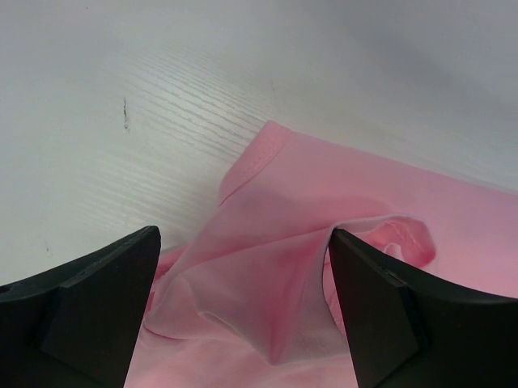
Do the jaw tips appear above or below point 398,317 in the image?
Above
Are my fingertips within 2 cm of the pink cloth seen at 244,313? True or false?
False
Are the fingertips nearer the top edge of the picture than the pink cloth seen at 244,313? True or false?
True
